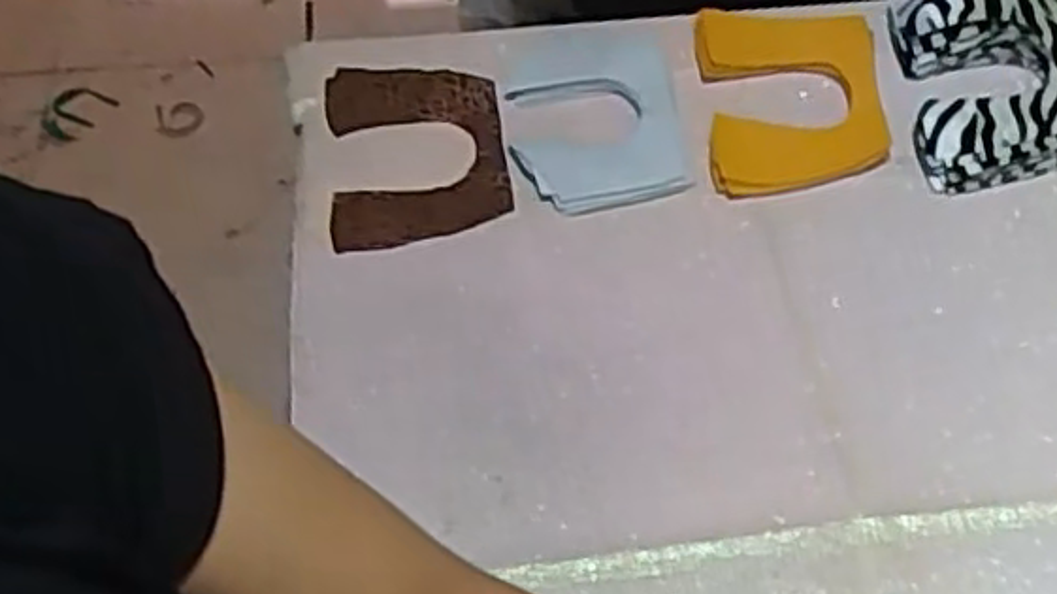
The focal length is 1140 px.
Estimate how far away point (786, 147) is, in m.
0.812
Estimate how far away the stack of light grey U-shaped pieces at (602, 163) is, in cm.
80.8
